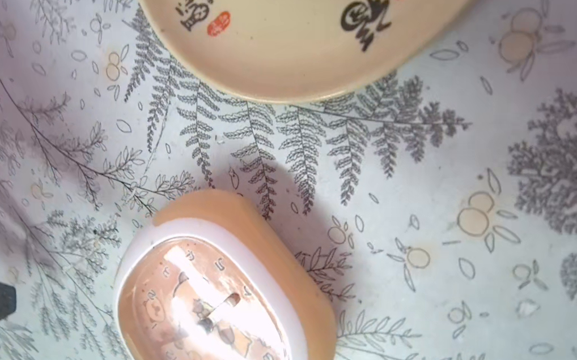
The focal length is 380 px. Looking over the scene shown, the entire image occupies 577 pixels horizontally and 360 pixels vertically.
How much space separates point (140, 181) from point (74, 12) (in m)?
0.093

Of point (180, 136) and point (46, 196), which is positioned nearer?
point (180, 136)

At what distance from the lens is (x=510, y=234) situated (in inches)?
6.21

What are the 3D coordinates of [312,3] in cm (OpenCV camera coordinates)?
(0.8, -6.7, 16.4)

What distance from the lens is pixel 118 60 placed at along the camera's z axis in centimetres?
19.5

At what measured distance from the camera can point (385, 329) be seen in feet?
0.574

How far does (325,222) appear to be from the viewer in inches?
6.95

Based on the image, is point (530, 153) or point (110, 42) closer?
point (530, 153)

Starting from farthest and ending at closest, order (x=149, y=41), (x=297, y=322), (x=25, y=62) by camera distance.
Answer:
1. (x=25, y=62)
2. (x=149, y=41)
3. (x=297, y=322)

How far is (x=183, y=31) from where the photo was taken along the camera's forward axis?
0.170m

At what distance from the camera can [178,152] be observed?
192 mm

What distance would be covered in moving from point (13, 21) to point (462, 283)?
0.882 feet

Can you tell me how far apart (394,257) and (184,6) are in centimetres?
13.9

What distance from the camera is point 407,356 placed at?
174mm

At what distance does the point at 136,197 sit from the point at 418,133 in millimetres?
143

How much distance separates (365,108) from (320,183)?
3.5 centimetres

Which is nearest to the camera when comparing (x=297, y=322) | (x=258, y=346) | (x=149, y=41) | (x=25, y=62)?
(x=297, y=322)

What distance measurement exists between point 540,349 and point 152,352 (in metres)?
0.165

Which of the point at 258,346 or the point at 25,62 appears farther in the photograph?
the point at 25,62

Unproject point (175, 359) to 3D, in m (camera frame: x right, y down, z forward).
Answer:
(-0.055, 0.081, 0.173)

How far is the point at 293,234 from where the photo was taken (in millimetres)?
181

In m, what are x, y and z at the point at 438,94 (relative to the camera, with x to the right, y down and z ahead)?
(0.055, -0.030, 0.158)

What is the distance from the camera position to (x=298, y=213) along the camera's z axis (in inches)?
7.06
